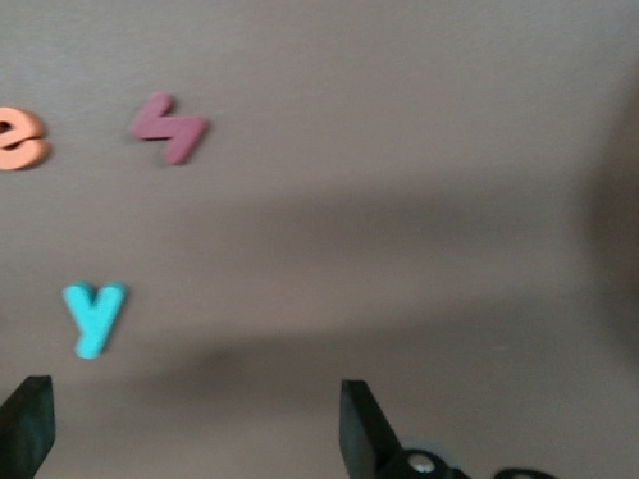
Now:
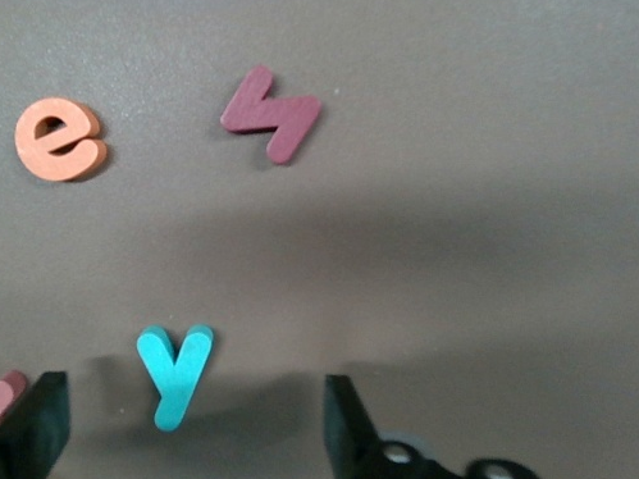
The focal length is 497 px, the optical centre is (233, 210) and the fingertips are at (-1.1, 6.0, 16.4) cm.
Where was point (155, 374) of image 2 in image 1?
[77, 316]
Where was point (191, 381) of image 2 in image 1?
[107, 323]
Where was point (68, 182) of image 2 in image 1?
[16, 170]
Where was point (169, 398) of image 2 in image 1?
[87, 335]
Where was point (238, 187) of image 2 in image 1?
[144, 180]
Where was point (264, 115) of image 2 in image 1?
[162, 128]
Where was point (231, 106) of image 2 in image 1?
[138, 120]
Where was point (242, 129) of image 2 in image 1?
[146, 137]
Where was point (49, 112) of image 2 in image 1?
[1, 117]
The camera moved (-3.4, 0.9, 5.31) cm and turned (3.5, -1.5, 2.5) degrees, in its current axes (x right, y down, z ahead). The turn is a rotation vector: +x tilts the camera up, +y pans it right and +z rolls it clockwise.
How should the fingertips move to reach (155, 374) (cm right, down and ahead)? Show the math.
Match in image 1: (77, 316)
Lens distortion: small
Corrected for the turn = (77, 316) rotated by (-3.5, 1.5, -2.5) degrees = (94, 354)
Shift in x = 94 - 155 = -61 px
Pixels from centre = 94 - 233 = -139 px
Depth = (focal length × move right - pixels from centre × move ahead) / shift = (497 × (-3.4) - (-139) × 5.31) / (-61) = (-1689.8 - (-738.09)) / (-61) = -951.71 / (-61) = 15.6 cm
Right of the camera = (x - centre x) × depth / focal length = (155 - 233) × 15.6 / 497 = -2.4 cm
Down from the camera = (y - centre y) × depth / focal length = (374 - 210) × 15.6 / 497 = 5.1 cm
Offset = (right, down, depth) - fingertips = (-2.4, 5.1, 15.6) - (-1.1, 6.0, 16.4) = (-1.3, -0.9, -0.8) cm
Would closing now pinch that exact spot? yes
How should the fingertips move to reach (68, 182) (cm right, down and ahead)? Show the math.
Match in image 1: (16, 170)
Lens distortion: small
Corrected for the turn = (16, 170) rotated by (-3.5, 1.5, -2.5) degrees = (31, 210)
Shift in x = 31 - 68 = -37 px
Pixels from centre = 31 - 233 = -202 px
Depth = (focal length × move right - pixels from centre × move ahead) / shift = (497 × (-3.4) - (-202) × 5.31) / (-37) = (-1689.8 - (-1072.62)) / (-37) = -617.18 / (-37) = 16.7 cm
Right of the camera = (x - centre x) × depth / focal length = (68 - 233) × 16.7 / 497 = -5.5 cm
Down from the camera = (y - centre y) × depth / focal length = (182 - 210) × 16.7 / 497 = -0.9 cm
Offset = (right, down, depth) - fingertips = (-5.5, -0.9, 16.7) - (-1.1, 6.0, 16.4) = (-4.4, -6.9, 0.3) cm
Would closing now pinch that exact spot? no
